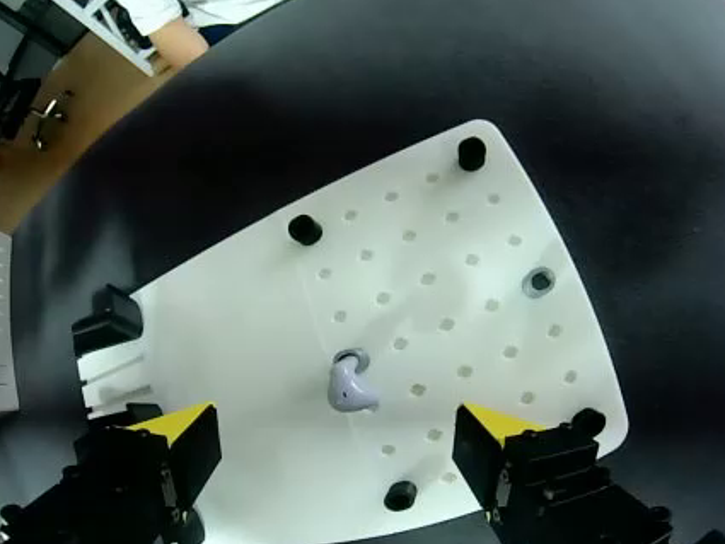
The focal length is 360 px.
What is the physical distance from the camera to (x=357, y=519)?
0.13 metres

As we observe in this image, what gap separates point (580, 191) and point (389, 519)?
0.551 feet

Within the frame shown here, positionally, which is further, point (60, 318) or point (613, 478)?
point (60, 318)

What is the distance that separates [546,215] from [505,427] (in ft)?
0.31

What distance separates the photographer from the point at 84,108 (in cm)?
162.3

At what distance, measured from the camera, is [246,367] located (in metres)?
0.16

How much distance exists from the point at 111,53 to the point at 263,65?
264.0 centimetres

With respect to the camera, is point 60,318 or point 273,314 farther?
point 60,318

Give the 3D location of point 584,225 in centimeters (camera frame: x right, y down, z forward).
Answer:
(9.8, -2.1, 13.8)

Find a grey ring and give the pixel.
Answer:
(539,283)

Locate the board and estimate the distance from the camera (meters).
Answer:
[251, 348], 0.160 meters

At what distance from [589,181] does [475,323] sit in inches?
3.45

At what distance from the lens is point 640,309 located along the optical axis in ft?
0.41

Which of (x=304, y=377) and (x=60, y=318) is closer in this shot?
(x=304, y=377)

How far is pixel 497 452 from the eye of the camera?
0.252ft

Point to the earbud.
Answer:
(353, 381)

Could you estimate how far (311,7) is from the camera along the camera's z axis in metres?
0.21

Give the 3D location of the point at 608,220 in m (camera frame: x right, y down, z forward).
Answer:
(0.111, -0.024, 0.135)

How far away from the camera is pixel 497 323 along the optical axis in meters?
0.14

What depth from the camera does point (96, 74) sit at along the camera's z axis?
1.70 m
